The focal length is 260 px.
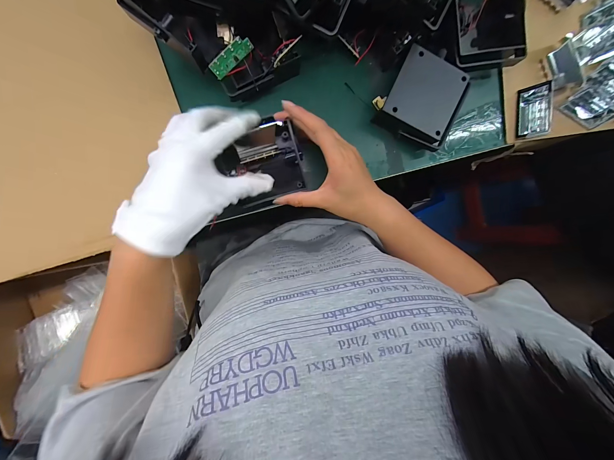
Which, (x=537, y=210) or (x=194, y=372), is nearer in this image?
(x=194, y=372)

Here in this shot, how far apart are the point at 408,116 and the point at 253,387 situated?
31.6 centimetres

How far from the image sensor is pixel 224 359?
0.20 m

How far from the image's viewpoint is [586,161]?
671 mm

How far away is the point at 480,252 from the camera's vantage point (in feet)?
3.57

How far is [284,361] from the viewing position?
0.623 ft

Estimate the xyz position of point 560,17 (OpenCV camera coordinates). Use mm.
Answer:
(346, -289, 353)

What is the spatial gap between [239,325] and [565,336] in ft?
0.98

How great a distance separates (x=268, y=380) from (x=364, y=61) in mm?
365

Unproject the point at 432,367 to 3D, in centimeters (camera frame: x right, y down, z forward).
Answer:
(8.6, 9.4, 17.7)

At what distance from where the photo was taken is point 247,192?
0.27 metres

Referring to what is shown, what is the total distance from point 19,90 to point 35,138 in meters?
0.08

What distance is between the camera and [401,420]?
6.26 inches

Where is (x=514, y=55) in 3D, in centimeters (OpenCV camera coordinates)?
(26.2, -22.0, 32.6)

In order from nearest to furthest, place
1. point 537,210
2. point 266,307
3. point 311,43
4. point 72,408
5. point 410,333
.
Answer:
1. point 410,333
2. point 266,307
3. point 72,408
4. point 311,43
5. point 537,210

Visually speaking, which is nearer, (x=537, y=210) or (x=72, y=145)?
(x=72, y=145)

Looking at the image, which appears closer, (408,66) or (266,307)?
(266,307)

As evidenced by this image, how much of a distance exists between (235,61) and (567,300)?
3.815 ft

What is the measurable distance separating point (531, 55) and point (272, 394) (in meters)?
0.51

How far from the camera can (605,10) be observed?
13.43 inches

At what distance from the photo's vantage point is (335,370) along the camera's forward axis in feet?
0.60

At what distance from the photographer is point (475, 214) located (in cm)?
103.6

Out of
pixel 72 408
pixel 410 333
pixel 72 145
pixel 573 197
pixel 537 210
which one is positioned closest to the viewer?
pixel 410 333
